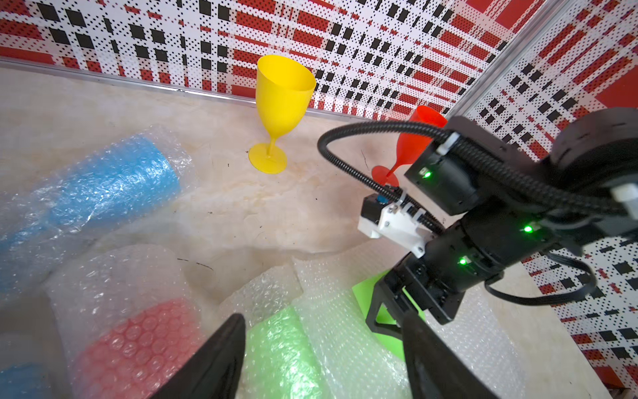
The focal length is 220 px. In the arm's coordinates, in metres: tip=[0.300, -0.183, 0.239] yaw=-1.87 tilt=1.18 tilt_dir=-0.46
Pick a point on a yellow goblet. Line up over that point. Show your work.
Yellow goblet: pixel (289, 71)
Going straight down, the gripper lands at: (261, 361)
Gap right in the image ≈ -0.030 m (as if seen from straight overhead; perspective puts the point's pixel right of the landing spot)
Gap up in the image ≈ 0.344 m
Image right, in the arm's axes = (cos(yaw), sin(yaw)) = (cos(-1.87), sin(-1.87)) = (-0.295, -0.956)
Image up, in the arm's axes = (-sin(yaw), cos(yaw)) = (0.956, -0.295)
Move = gap right × image right + gap up × image up = -0.030 × (-0.295, -0.956) + 0.344 × (0.956, -0.295) = (0.338, -0.073) m
New position = tip + move = (0.300, -0.183) + (0.338, -0.073) = (0.638, -0.256) m
Distance to move = √(0.338² + (-0.073)²) = 0.346 m
Already lined up (within 0.02 m)? 0.346 ≥ 0.02, so no
